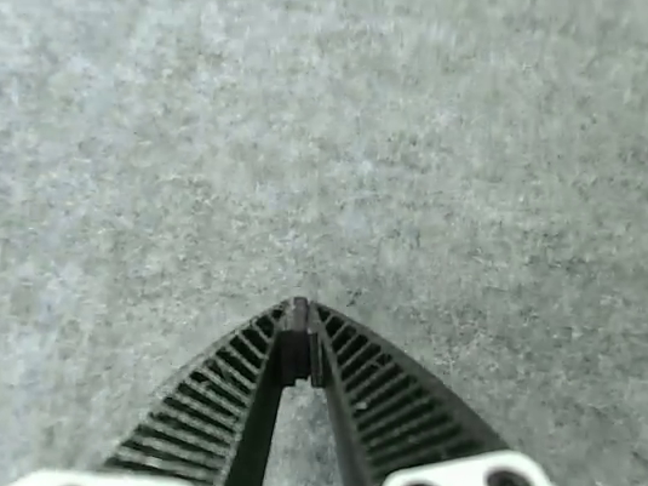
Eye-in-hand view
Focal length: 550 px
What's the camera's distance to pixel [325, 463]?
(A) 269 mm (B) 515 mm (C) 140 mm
(C)
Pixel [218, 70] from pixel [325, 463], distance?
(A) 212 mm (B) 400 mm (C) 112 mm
(C)
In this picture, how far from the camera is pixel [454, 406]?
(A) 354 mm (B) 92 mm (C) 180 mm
(B)
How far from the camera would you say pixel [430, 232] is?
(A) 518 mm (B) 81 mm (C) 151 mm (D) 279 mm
(C)
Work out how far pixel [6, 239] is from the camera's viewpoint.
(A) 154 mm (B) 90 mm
(A)
